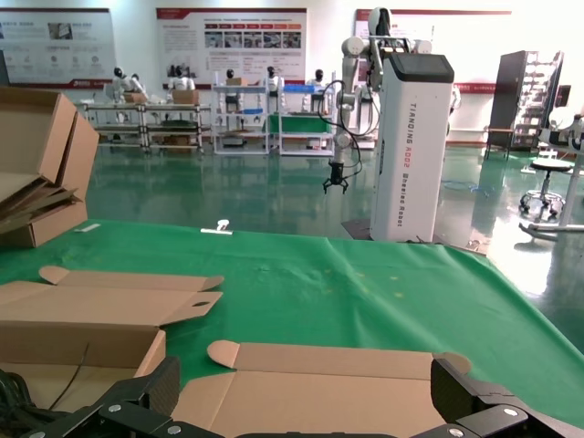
Relative to the camera, the spot at pixel (x=471, y=90) sits at a depth of 5.2 metres.
Between the spot at pixel (x=306, y=326) and the spot at pixel (x=15, y=47), the more distant from the lens is the spot at pixel (x=15, y=47).
The 3D distance between the spot at pixel (x=125, y=216) and the spot at pixel (x=15, y=47) comes to 4.5 metres.
The actual distance between the spot at pixel (x=195, y=165) and the spot at pixel (x=78, y=68) is close to 2.7 metres.
